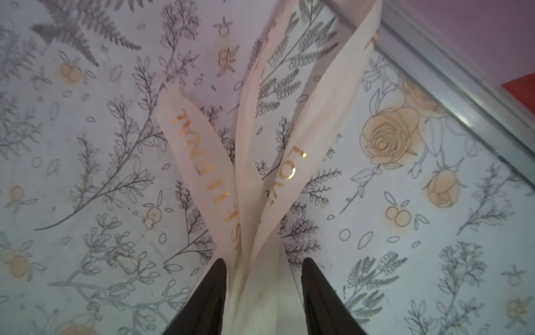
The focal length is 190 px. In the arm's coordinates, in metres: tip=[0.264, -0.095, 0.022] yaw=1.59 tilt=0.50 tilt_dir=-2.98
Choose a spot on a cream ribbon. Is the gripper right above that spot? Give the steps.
Cream ribbon: pixel (251, 174)
Spot straight below the gripper: (264, 258)
Gap right in the picture ≈ -0.006 m
Gap up in the picture ≈ 0.045 m
Picture right, in the arm's axes = (cos(yaw), sin(yaw)) = (cos(1.59), sin(1.59)) = (-0.019, 1.000)
Picture up, in the arm's axes = (-sin(yaw), cos(yaw)) = (-1.000, -0.019)
Move = gap right × picture right + gap up × picture up = -0.006 × (-0.019, 1.000) + 0.045 × (-1.000, -0.019) = (-0.045, -0.007) m
Goal = tip + move = (0.264, -0.095) + (-0.045, -0.007) = (0.219, -0.102) m
Length of the move = √((-0.045)² + (-0.007)²) = 0.046 m
Lined up (within 0.02 m)? 0.046 ≥ 0.02, so no
